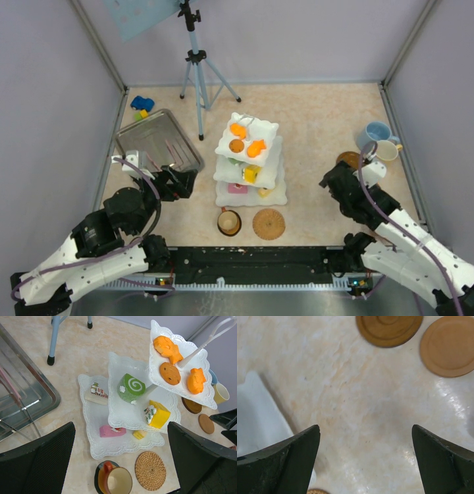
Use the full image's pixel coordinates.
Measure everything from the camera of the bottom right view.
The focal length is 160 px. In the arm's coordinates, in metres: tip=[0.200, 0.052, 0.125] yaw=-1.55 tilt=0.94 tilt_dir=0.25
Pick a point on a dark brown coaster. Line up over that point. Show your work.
Dark brown coaster: pixel (388, 327)
Spot straight below the gripper: (388, 421)
Gap right in the image ≈ 0.003 m
Gap up in the image ≈ 0.149 m
Image right, in the arm's axes = (cos(yaw), sin(yaw)) = (cos(-1.55), sin(-1.55)) = (0.021, -1.000)
Image up, in the arm's axes = (-sin(yaw), cos(yaw)) = (1.000, 0.021)
Move = gap right × image right + gap up × image up = 0.003 × (0.021, -1.000) + 0.149 × (1.000, 0.021) = (0.149, 0.000) m
Goal = tip + move = (0.200, 0.052) + (0.149, 0.000) = (0.349, 0.052) m
Distance to move = √(0.149² + 0.000²) = 0.149 m
Lined up to begin with (within 0.02 m)? 0.149 ≥ 0.02, so no
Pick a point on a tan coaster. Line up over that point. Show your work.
Tan coaster: pixel (453, 345)
Spot straight below the gripper: (388, 421)
Gap right in the image ≈ 0.097 m
Gap up in the image ≈ 0.112 m
Image right, in the arm's axes = (cos(yaw), sin(yaw)) = (cos(-1.55), sin(-1.55)) = (0.021, -1.000)
Image up, in the arm's axes = (-sin(yaw), cos(yaw)) = (1.000, 0.021)
Move = gap right × image right + gap up × image up = 0.097 × (0.021, -1.000) + 0.112 × (1.000, 0.021) = (0.114, -0.095) m
Goal = tip + move = (0.200, 0.052) + (0.114, -0.095) = (0.314, -0.043) m
Distance to move = √(0.114² + (-0.095)²) = 0.148 m
Lined up to begin with (within 0.02 m)? 0.148 ≥ 0.02, so no
